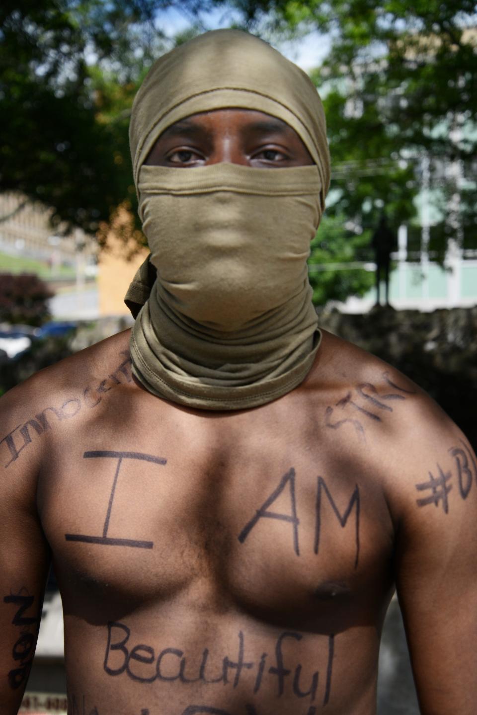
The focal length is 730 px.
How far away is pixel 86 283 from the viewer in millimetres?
62094

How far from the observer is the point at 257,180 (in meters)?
1.55

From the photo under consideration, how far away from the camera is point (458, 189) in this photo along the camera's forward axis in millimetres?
7812

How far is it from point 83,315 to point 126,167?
34037mm

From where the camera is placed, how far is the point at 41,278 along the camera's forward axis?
42344 mm

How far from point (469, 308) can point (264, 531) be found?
5.79 m

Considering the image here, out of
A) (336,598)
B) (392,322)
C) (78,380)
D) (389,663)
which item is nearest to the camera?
(336,598)

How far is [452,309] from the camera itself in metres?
7.02

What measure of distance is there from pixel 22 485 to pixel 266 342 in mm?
644

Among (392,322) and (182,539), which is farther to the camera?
(392,322)

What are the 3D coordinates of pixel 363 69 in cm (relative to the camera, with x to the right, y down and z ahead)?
(138, -319, 804)

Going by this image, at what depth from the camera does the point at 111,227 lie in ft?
27.4

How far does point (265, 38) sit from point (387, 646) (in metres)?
4.98

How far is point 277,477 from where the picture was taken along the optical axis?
161 cm

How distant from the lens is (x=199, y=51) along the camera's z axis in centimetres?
167

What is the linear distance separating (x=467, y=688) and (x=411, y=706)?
2400 millimetres

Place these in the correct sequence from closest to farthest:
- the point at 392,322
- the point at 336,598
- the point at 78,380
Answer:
the point at 336,598
the point at 78,380
the point at 392,322

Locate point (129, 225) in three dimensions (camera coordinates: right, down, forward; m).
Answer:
(-1.39, -1.69, 9.32)

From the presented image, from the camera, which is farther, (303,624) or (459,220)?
(459,220)

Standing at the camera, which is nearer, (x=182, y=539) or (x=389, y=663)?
(x=182, y=539)

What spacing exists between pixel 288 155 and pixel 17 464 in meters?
0.93

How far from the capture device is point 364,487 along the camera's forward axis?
1572 mm

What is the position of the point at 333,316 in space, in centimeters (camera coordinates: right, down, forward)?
(95, -41, 724)
